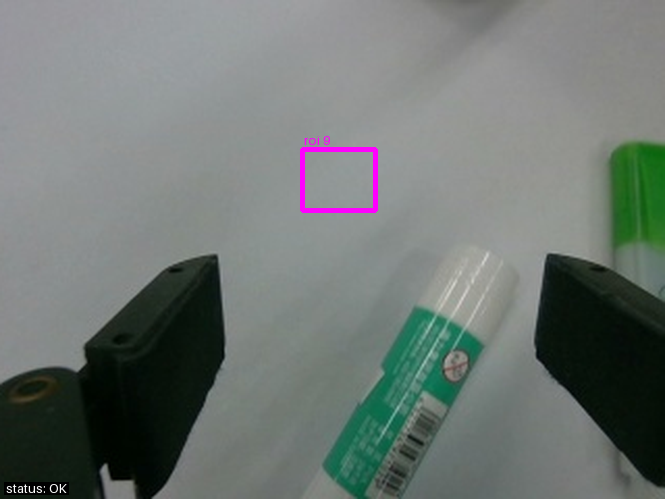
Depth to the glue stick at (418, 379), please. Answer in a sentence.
As far as I can tell, the glue stick at (418, 379) is 5.3 inches from the camera.
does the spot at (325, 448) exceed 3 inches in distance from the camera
Yes.
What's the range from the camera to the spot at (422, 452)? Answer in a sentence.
Along the camera's viewing axis, the spot at (422, 452) is 5.2 inches out.
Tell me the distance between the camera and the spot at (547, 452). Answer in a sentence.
The spot at (547, 452) has a depth from the camera of 5.8 inches.
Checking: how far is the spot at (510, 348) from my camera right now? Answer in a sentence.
The spot at (510, 348) sits 6.2 inches from the camera.
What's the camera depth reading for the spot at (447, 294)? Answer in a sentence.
The distance from the camera to the spot at (447, 294) is 5.5 inches.
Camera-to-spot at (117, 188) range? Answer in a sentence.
The spot at (117, 188) lies at roughly 7.1 inches from the camera.
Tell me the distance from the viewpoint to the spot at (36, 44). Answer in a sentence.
From the lens, the spot at (36, 44) is about 7.9 inches away.
